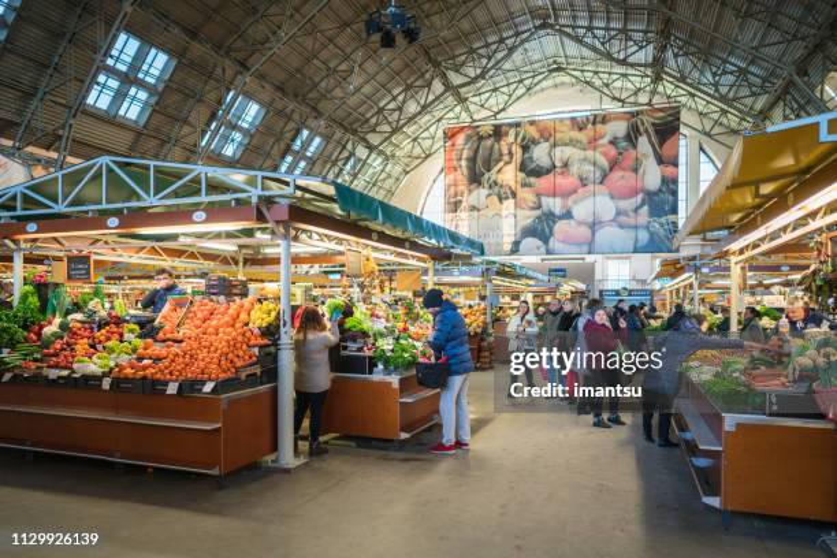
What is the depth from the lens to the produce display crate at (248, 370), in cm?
529.7
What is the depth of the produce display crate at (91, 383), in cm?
541.4
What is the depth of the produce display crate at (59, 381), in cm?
553.1
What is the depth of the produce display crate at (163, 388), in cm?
508.6
